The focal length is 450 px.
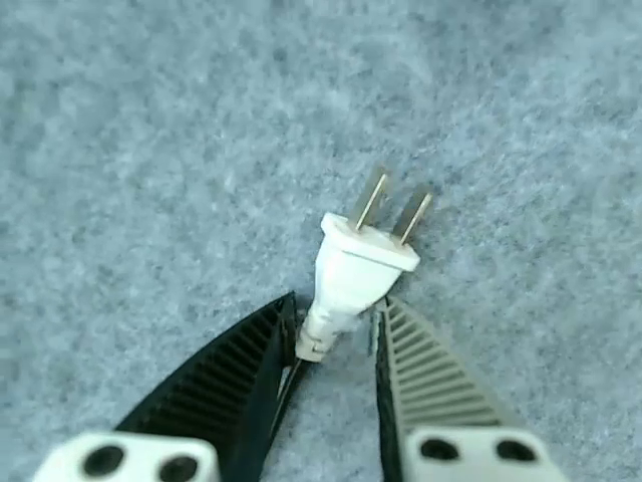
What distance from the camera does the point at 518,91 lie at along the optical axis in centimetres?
10.4

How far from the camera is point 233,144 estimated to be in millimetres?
100

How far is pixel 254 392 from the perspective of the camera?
0.307 ft

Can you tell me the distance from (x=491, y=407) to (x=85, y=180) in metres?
0.10

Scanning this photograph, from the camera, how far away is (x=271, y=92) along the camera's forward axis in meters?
0.10

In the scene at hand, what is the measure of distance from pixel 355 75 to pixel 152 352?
8.8 cm

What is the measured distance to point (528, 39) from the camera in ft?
0.33

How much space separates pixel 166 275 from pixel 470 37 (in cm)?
8.9

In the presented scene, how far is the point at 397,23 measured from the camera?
0.09 m

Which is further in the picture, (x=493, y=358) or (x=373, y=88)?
(x=493, y=358)

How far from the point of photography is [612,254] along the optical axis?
12.8 cm

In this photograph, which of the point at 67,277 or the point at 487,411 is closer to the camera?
the point at 487,411

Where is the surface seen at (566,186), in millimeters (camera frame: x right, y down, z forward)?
(63, -14, 116)

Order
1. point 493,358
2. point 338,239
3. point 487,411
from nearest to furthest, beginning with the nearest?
1. point 487,411
2. point 338,239
3. point 493,358

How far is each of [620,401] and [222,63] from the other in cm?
16.5

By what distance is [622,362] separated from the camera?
14.7 centimetres

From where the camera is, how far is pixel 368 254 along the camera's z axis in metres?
0.10

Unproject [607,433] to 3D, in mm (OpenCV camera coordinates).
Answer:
(102, 69, 162)

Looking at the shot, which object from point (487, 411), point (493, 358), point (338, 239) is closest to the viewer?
point (487, 411)

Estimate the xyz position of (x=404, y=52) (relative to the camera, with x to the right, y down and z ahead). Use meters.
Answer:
(0.018, -0.040, 0.097)

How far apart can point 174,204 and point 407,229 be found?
0.06 m
